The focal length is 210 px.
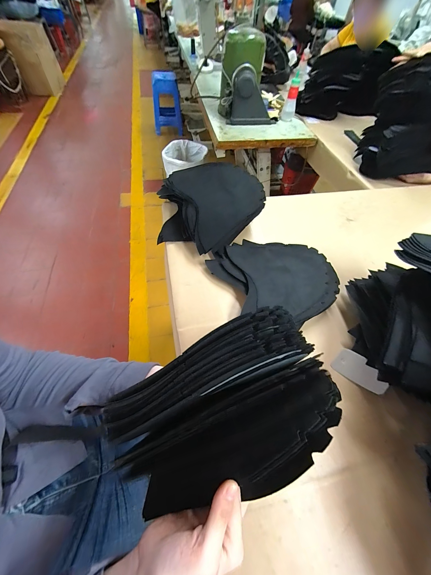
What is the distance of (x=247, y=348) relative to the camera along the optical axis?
0.797ft

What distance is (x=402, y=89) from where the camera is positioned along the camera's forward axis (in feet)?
2.594

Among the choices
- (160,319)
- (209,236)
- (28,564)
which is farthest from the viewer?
(160,319)

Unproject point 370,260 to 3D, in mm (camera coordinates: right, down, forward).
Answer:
(444, -76, 616)

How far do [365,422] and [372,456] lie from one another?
52 mm

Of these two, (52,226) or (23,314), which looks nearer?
(23,314)

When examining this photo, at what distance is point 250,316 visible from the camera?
0.858ft

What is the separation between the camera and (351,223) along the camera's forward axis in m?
0.714

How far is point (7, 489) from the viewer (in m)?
0.285

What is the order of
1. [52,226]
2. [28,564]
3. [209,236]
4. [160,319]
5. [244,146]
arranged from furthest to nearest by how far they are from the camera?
[52,226]
[160,319]
[244,146]
[209,236]
[28,564]

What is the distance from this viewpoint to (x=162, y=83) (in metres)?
2.021

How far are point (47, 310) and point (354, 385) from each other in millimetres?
1518

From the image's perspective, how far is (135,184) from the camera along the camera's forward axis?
1830mm

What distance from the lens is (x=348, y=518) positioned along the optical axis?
12.92 inches

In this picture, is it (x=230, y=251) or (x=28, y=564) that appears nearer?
(x=28, y=564)

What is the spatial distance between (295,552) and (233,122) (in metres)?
1.517

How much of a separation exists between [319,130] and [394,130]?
1.651 ft

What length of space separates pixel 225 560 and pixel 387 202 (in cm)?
103.1

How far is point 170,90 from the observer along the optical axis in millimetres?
2124

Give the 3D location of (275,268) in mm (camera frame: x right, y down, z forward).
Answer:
(151, -47, 538)

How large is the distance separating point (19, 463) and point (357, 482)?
518mm

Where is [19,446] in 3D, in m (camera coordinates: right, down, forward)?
(-0.285, 0.230, 0.312)
